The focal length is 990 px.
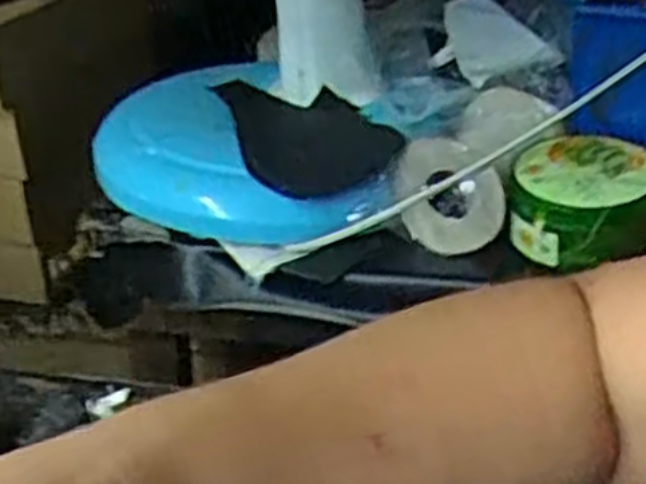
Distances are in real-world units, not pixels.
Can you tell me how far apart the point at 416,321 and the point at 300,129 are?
46.7cm

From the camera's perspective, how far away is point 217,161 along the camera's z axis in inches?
29.73

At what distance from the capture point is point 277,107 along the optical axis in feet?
2.72

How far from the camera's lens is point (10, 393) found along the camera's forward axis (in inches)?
16.50

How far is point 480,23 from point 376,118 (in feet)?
0.49

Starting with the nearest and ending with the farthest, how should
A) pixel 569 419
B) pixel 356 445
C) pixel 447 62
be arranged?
pixel 356 445, pixel 569 419, pixel 447 62

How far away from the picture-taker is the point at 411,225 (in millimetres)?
694

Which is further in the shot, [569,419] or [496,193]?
[496,193]

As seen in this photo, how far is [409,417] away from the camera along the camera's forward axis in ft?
1.02

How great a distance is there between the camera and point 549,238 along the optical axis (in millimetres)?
663

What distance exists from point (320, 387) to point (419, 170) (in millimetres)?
406

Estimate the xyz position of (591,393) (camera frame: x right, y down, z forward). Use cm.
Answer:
(9.1, 5.2, 33.6)

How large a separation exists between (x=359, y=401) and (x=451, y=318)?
0.06 m

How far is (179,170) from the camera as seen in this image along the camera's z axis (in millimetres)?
743

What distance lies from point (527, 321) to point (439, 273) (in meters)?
0.35

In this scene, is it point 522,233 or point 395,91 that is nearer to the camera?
point 522,233

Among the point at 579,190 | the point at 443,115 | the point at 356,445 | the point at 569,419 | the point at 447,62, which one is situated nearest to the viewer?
the point at 356,445

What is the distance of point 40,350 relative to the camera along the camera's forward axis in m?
1.00

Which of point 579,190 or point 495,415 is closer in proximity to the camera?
point 495,415

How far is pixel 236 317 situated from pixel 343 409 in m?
0.45

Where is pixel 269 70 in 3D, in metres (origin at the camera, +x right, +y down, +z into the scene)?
(-0.049, -0.157, 0.899)

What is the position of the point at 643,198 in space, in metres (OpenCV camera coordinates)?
(0.210, -0.028, 0.649)

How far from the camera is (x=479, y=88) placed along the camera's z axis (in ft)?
2.55
